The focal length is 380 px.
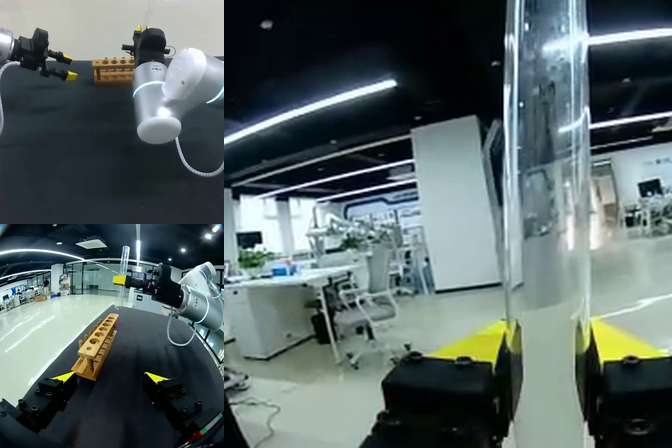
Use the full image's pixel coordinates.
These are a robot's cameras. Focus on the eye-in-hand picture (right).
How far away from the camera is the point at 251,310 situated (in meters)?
3.279

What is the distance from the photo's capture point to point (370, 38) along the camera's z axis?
2.947 metres

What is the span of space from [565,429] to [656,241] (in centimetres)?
607.0

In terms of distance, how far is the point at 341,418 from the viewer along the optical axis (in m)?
2.059

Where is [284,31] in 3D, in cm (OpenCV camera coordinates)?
(-144.6, -145.7, 260.3)

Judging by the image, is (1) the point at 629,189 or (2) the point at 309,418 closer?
(2) the point at 309,418

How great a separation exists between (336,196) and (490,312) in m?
3.518

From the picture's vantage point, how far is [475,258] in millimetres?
5159

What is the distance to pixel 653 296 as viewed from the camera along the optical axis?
3028mm

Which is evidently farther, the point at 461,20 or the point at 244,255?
the point at 244,255

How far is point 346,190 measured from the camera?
613.6 centimetres

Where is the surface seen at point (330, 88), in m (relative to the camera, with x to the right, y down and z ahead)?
(-1.295, -1.338, 3.668)

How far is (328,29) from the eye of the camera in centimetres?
271.6

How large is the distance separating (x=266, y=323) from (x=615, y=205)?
16.520ft

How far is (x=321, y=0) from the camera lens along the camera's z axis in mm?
2350

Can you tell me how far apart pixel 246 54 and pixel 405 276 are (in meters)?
3.731

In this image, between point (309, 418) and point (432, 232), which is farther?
point (432, 232)
